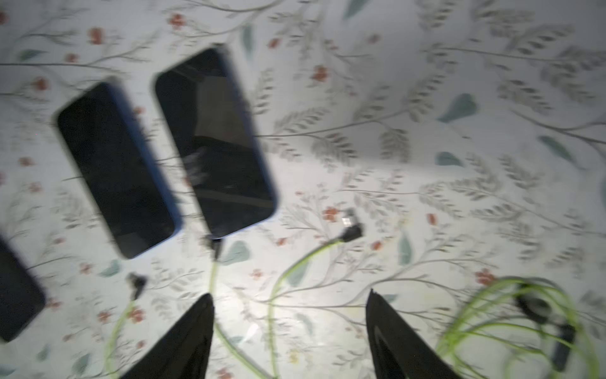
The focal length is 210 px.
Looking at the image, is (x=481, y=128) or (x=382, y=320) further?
(x=481, y=128)

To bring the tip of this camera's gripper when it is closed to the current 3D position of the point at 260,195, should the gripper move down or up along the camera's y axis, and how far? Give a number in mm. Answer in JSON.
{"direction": "up", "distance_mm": 43}

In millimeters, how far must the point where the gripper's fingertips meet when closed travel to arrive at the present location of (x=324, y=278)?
104

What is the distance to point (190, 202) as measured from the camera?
20.1cm

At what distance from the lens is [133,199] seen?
0.199m

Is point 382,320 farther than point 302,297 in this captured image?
No

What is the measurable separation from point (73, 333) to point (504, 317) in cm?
41.1

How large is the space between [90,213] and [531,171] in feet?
1.303

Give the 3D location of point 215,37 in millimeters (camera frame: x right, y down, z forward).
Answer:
(-69, -122, 188)

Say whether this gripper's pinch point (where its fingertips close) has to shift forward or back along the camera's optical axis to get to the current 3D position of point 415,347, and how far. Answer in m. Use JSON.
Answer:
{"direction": "back", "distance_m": 0.031}

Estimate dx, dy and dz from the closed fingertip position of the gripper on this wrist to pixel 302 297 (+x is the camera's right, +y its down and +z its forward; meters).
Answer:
(0.008, 0.045, 0.100)

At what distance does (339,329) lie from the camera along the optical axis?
19.3cm

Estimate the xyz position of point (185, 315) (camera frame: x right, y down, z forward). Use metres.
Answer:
(-0.040, 0.045, 0.079)

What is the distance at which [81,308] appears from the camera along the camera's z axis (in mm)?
219

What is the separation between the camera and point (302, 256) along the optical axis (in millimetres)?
193

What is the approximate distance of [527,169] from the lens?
170 millimetres

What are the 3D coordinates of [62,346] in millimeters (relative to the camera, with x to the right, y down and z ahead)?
(-244, 158, 224)

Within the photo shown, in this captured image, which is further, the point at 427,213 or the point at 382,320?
the point at 427,213

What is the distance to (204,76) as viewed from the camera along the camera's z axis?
18.2 cm

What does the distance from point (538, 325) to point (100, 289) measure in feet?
1.315

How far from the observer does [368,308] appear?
0.096 meters

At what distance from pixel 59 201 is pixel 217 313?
192 mm

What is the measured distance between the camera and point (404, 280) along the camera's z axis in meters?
0.185

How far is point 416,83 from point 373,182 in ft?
0.270

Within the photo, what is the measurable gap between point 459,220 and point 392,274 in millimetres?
70
